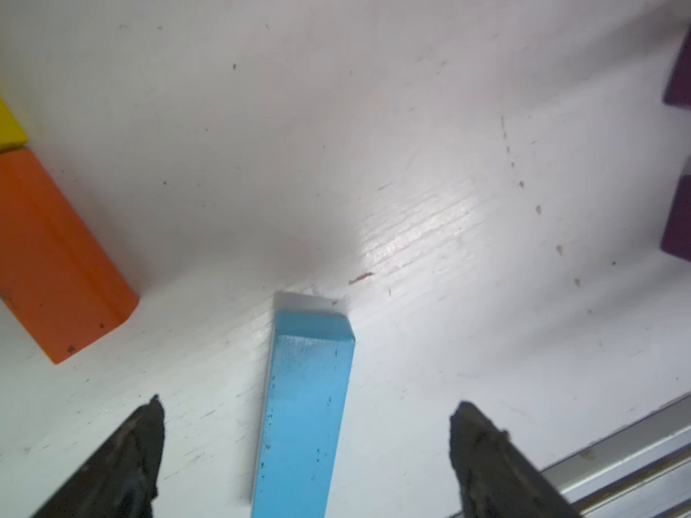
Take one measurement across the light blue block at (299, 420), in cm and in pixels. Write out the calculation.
Actual span: about 2.9 cm
Opposite edges: (261, 416), (340, 425)
Apparent span = sqrt((340 - 261)^2 + (425 - 416)^2) = 80 px
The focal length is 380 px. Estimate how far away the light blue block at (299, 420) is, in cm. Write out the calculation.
Depth = focal length * actual span / apparent span = 380 * 2.9 / 80 = 13.8 cm
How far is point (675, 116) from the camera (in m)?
0.139
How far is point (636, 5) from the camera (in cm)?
12.9
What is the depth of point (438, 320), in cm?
15.0
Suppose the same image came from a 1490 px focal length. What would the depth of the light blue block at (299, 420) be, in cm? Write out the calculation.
Depth = focal length * actual span / apparent span = 1490 * 2.9 / 80 = 54.0 cm
